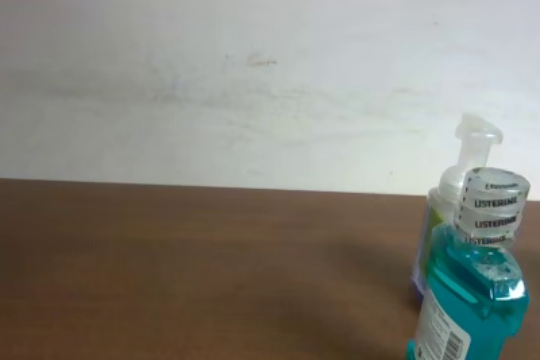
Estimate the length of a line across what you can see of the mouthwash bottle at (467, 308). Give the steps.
True span ≈ 5.3 cm
Edges: (424, 300), (520, 320)
Apparent span = √((520 − 424)² + (320 − 300)²) = 98 px
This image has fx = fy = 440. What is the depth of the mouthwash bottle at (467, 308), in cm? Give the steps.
Depth = focal length × true span ÷ apparent span = 440 × 5.3 ÷ 98 = 23.8 cm
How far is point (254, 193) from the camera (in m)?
0.614
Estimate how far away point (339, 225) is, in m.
0.542
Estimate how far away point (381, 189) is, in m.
0.636
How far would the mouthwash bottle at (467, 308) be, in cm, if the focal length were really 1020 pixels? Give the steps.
Depth = focal length × true span ÷ apparent span = 1020 × 5.3 ÷ 98 = 55.2 cm
